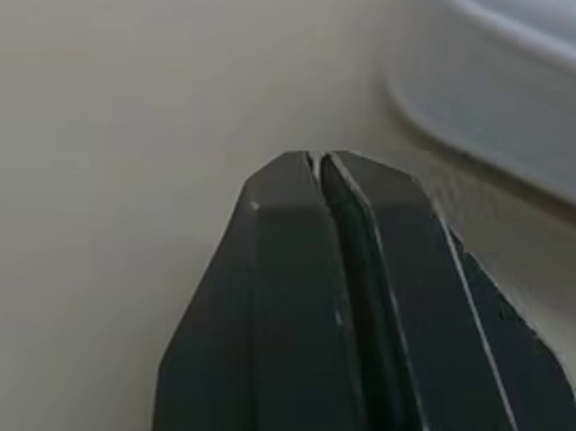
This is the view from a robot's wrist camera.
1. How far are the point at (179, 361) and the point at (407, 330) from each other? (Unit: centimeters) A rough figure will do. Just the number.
2
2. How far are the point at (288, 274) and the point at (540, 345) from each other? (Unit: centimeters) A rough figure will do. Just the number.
2
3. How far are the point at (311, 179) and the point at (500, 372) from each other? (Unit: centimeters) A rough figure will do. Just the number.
3
